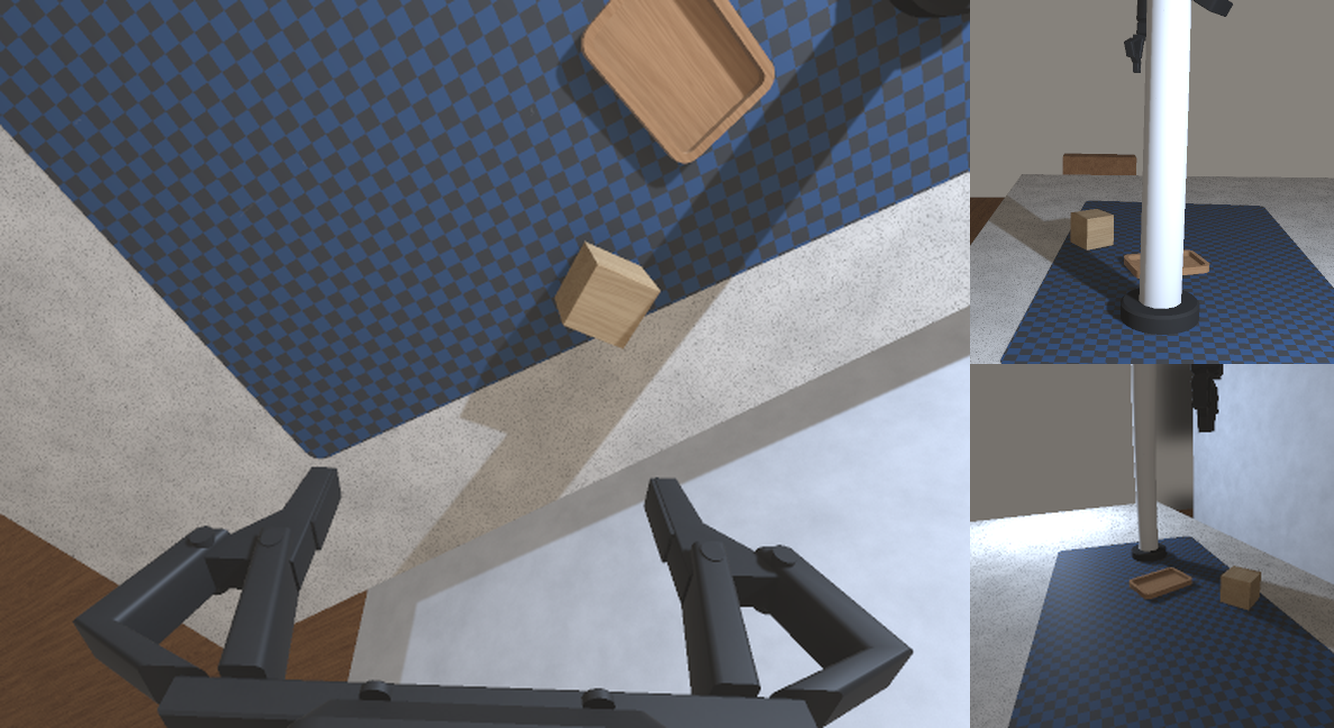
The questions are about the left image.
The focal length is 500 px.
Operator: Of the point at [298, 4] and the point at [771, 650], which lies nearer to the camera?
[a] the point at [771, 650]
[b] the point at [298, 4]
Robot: b
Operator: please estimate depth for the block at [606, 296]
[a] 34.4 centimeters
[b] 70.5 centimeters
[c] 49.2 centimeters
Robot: a
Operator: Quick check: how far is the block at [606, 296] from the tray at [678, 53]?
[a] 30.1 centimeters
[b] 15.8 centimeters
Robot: b
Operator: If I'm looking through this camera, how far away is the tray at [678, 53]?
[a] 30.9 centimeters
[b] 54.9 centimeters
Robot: a
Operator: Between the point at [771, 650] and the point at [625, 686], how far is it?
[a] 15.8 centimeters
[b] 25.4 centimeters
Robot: a
